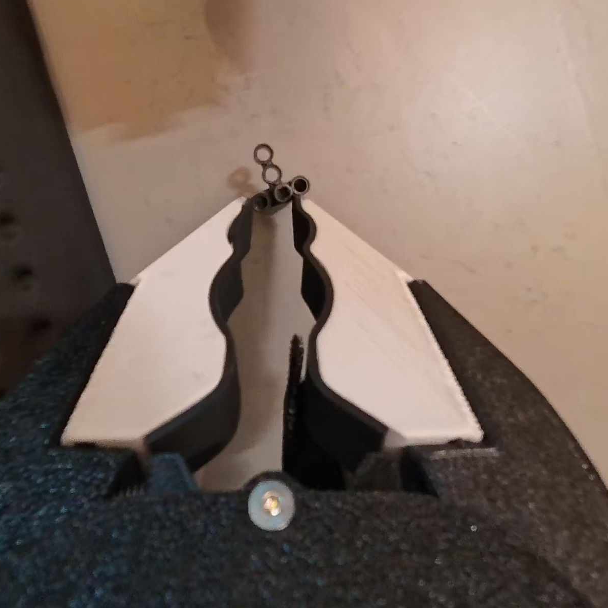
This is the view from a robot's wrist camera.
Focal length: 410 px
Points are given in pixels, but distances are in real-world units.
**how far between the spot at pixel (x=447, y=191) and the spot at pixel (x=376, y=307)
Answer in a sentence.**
The distance of the spot at pixel (x=447, y=191) from the spot at pixel (x=376, y=307) is about 10.8 cm.

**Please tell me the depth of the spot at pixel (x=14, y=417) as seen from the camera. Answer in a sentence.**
The camera is separated from the spot at pixel (x=14, y=417) by 6.6 cm.

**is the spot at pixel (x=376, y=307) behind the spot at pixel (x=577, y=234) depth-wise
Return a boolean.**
False

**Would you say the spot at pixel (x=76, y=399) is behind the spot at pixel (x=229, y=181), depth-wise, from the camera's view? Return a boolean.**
False

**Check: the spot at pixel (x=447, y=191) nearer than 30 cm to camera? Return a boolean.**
True

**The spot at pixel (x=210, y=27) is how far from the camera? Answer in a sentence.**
The distance from the camera to the spot at pixel (x=210, y=27) is 15.5 cm.

